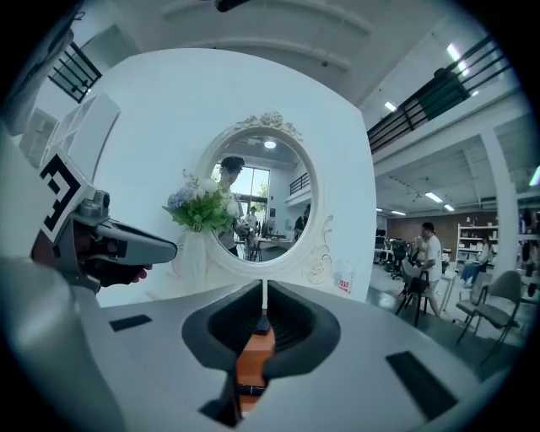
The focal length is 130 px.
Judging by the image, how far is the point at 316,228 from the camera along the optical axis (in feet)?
1.647

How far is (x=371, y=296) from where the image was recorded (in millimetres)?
1741

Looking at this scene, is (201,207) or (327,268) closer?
(201,207)

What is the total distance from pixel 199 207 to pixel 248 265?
269 millimetres

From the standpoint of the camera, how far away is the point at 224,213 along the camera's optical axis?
1.213ft

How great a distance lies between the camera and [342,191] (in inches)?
21.52

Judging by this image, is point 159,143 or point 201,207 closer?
point 201,207

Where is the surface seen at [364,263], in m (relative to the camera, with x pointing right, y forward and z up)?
(0.532, 0.581, -0.249)

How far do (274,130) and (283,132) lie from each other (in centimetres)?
3.9

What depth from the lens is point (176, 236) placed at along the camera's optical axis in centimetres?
42.3

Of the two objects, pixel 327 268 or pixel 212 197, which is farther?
pixel 327 268

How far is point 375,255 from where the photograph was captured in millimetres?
4047

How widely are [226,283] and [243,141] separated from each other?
58.7cm

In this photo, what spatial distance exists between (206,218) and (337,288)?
1.972 feet

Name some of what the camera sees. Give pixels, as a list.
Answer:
- box (254, 355)

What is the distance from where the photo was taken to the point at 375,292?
188.5 centimetres

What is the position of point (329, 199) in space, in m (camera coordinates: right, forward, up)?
(0.271, 0.521, 0.083)

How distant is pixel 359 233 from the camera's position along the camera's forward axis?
1.861 ft
